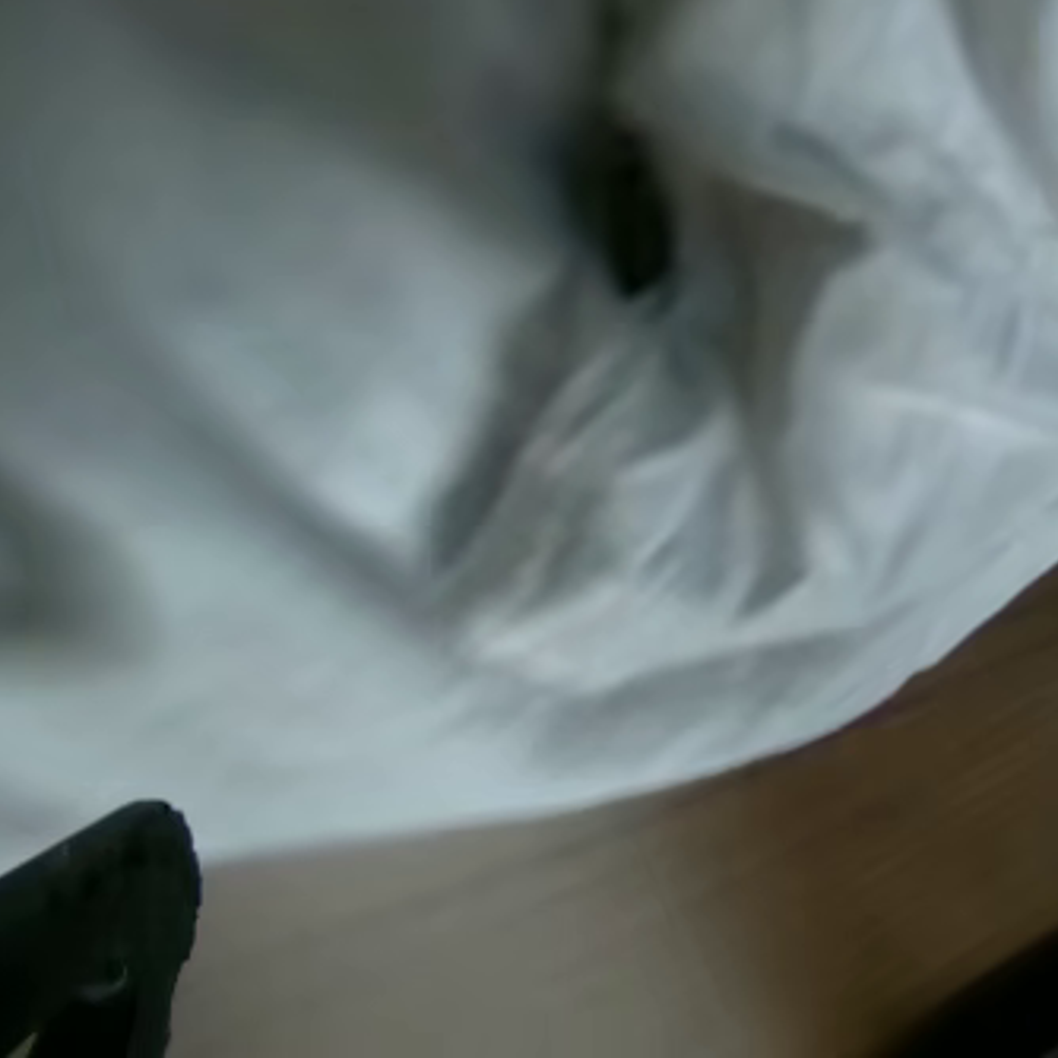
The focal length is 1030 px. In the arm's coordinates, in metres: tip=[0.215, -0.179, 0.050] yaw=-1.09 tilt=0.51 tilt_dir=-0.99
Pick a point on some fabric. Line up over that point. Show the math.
Fabric: at (194, 486)
Going straight down, the gripper lands at: (419, 573)
Offset right in the image ~ -0.027 m
Offset up in the image ~ 0.019 m
Image right, in the arm's axes = (cos(yaw), sin(yaw)) = (cos(-1.09), sin(-1.09)) = (0.462, -0.887)
Image up, in the arm's axes = (-sin(yaw), cos(yaw)) = (0.887, 0.462)
Move = offset right * image right + offset up * image up = -0.027 * (0.462, -0.887) + 0.019 * (0.887, 0.462) = (0.004, 0.033) m
New position = tip + move = (0.215, -0.179) + (0.004, 0.033) = (0.219, -0.146) m
Distance to move = sqrt(0.004**2 + 0.033**2) = 0.033 m
Lined up before moving (within 0.02 m)? 0.033 >= 0.02, so no
